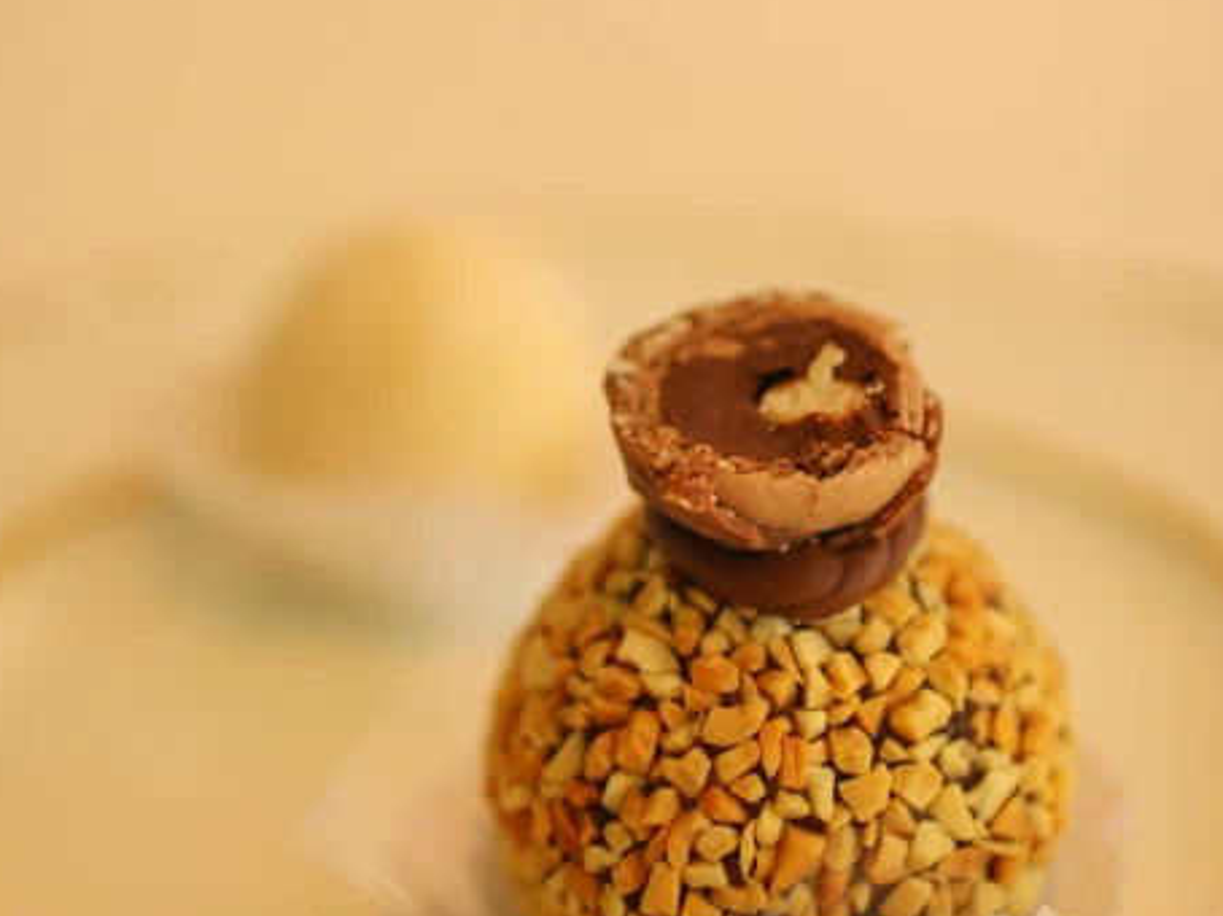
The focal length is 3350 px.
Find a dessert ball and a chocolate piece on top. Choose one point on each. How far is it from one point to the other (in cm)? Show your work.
Dessert ball: at (763, 699), depth ≈ 22.9 cm
Chocolate piece on top: at (777, 445), depth ≈ 22.9 cm
Offset across the image ≈ 1.7 cm
Depth offset = 22.9 - 22.9 = 0.0 cm
Distance = √(offset across the image² + depth offset²) = √(1.7² + 0.0²) = 1.7 cm
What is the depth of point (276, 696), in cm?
29.2
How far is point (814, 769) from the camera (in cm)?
22.8
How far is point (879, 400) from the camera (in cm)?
23.2
